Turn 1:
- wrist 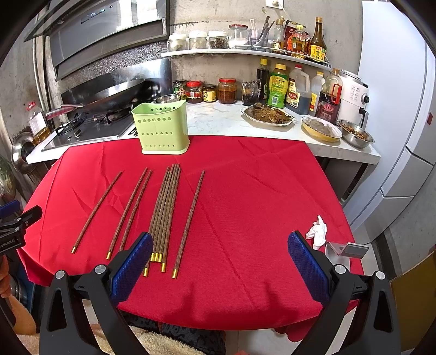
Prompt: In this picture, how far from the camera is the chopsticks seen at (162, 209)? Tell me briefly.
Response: It's about 318 mm away.

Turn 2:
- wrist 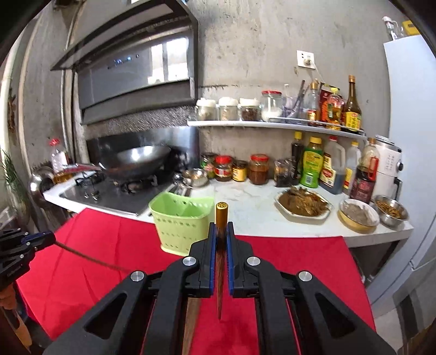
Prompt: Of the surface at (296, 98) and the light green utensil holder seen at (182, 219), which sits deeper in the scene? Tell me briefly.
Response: The surface at (296, 98), by depth.

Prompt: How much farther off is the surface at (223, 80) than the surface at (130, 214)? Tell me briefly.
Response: 124 mm behind.

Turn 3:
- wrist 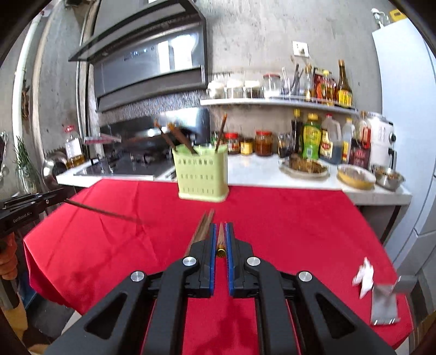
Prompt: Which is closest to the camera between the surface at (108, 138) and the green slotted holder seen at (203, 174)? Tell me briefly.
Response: the green slotted holder seen at (203, 174)

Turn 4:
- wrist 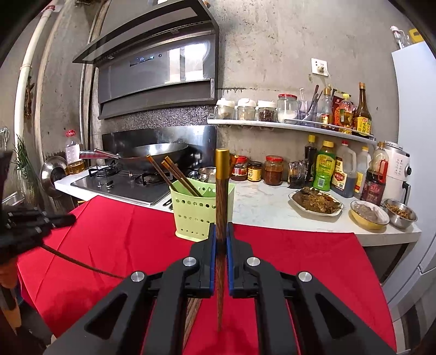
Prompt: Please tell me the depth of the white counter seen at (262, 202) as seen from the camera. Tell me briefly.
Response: Maybe 617 mm.

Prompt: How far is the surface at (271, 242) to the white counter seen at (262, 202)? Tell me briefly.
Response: Roughly 240 mm in a straight line.

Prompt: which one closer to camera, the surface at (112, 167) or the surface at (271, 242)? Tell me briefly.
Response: The nearer one is the surface at (271, 242).

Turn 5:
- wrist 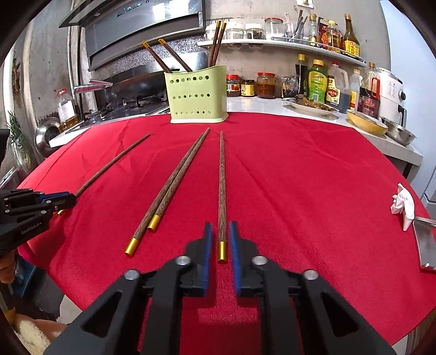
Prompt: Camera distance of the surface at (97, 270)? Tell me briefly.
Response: Its depth is about 101 mm.

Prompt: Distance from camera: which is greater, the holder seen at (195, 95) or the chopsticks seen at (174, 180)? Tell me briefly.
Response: The holder is farther.

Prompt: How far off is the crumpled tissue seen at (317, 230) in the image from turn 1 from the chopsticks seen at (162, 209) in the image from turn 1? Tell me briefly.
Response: The distance is about 295 mm.

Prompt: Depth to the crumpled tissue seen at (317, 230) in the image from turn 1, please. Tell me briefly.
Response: Depth: 257 mm.

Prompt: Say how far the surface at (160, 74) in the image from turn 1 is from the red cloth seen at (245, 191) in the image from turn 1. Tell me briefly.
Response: Best guess: 806 mm.

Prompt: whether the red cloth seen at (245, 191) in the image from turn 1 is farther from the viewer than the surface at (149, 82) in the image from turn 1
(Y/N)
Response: N

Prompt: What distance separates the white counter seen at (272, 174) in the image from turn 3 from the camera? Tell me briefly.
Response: Estimated at 618 mm.

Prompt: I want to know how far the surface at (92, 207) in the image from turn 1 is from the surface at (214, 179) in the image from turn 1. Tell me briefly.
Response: I get 309 mm.

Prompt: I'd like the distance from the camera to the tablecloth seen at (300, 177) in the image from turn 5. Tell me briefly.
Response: About 188 mm.

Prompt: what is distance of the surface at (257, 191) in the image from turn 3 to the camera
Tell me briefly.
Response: I'd say 490 mm.

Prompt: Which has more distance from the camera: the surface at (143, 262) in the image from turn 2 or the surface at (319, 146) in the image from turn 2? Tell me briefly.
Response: The surface at (319, 146) in the image from turn 2 sits farther back.

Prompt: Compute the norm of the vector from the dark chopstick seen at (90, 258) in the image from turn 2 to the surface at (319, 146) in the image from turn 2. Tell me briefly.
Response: That's roughly 967 mm.

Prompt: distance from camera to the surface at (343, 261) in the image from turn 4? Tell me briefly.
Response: It's about 295 mm away.

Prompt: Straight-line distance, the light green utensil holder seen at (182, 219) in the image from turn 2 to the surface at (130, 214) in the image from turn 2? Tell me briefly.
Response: 326 mm

